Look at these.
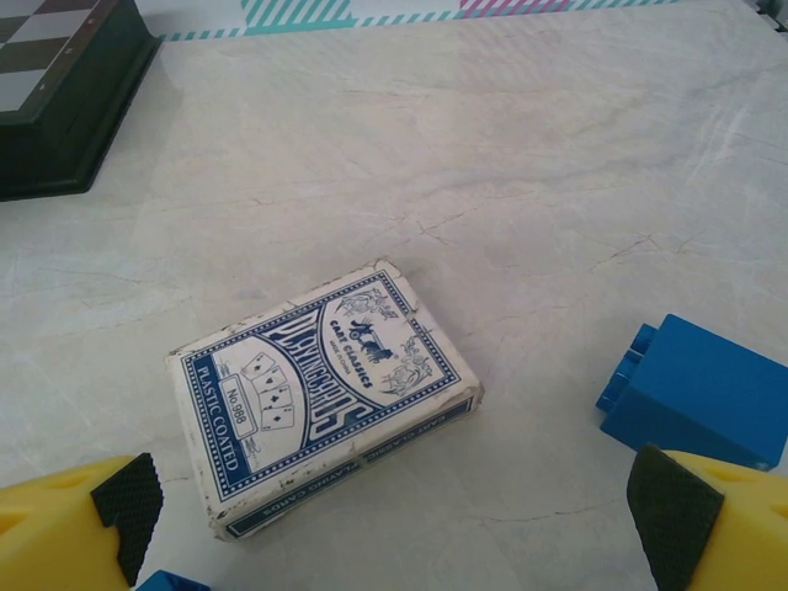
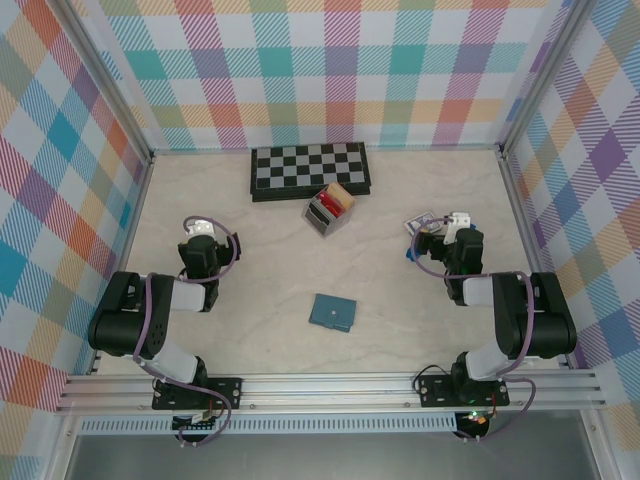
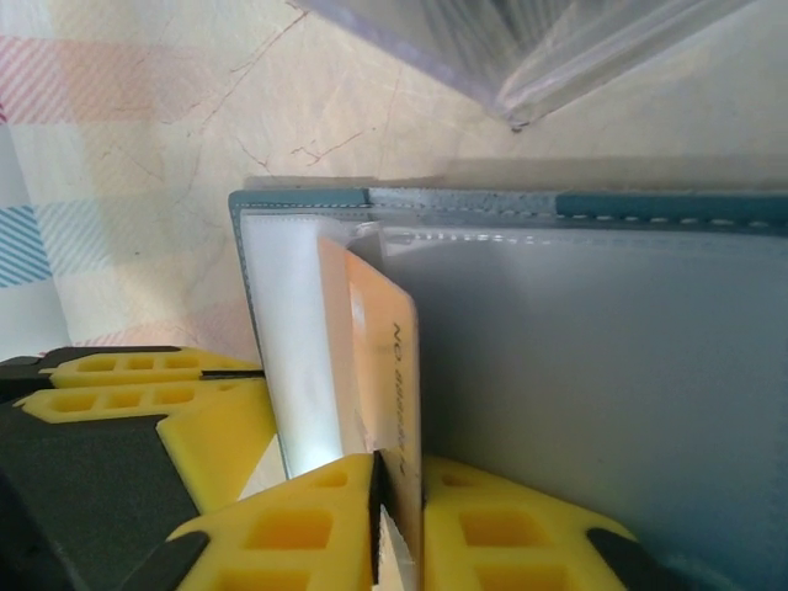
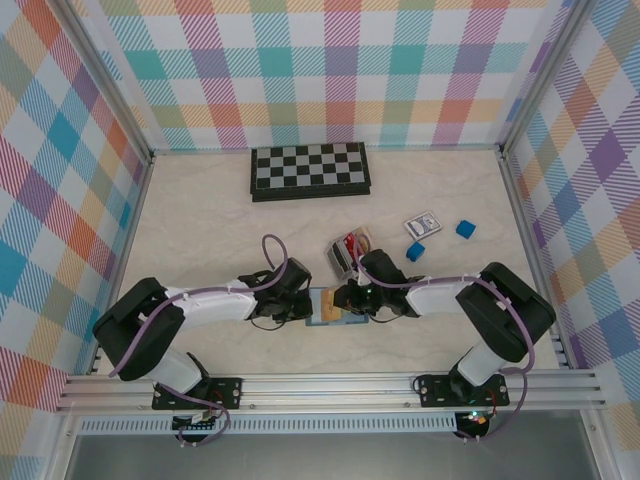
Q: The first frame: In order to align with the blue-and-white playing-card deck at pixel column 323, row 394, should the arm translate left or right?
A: left
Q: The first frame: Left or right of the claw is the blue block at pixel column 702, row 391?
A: right
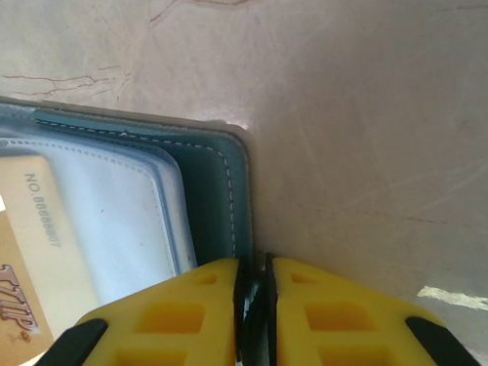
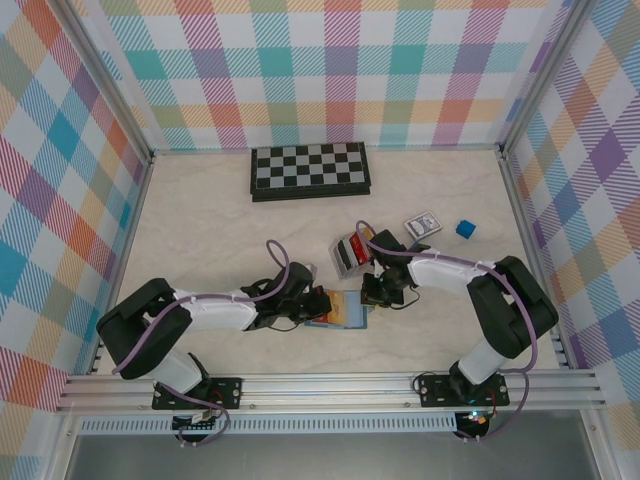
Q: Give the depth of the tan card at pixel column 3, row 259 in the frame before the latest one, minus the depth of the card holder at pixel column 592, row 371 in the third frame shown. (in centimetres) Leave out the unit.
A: 4.0
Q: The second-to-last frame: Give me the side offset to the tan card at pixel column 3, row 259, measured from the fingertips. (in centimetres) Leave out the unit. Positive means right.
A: -7.3
